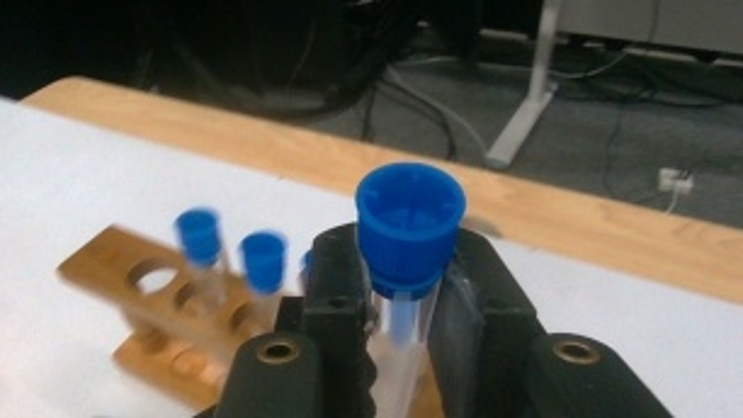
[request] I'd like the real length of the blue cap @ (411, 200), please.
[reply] The true length of the blue cap @ (411, 200), not its pixel size, is 2.0 centimeters.
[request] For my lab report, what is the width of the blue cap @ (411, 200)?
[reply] For the blue cap @ (411, 200), the width is 1.4 centimeters.
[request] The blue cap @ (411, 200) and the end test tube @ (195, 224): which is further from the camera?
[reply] Of the pair the blue cap @ (411, 200) and the end test tube @ (195, 224), the one farther out is the end test tube.
